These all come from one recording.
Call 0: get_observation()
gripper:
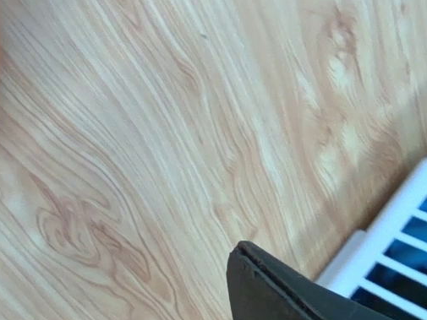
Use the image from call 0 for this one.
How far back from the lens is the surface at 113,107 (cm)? Maybe 23.7 centimeters.
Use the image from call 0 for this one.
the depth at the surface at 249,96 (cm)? It's roughly 29.5 centimeters from the lens.
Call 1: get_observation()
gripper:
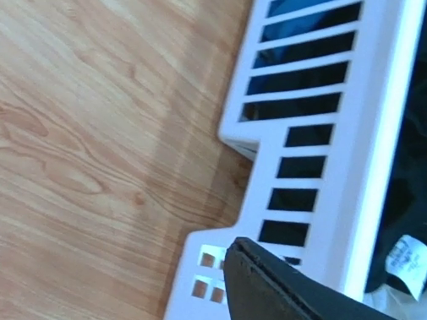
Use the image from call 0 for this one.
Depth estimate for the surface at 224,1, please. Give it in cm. That's 26.4 centimeters.
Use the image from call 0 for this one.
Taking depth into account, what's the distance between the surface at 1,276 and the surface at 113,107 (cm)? My estimate is 8.8 centimeters.
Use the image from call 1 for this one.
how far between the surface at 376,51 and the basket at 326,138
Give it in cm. roughly 5.4 centimeters
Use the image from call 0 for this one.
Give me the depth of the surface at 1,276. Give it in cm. Roughly 22.1 centimeters.
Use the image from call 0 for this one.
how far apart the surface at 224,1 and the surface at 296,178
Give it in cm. Around 12.6 centimeters.
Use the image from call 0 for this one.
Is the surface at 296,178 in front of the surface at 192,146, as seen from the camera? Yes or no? no
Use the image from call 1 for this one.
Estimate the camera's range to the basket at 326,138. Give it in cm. Estimated at 32.5 centimeters.
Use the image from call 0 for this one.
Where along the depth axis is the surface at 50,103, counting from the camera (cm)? Approximately 21.5 centimeters.
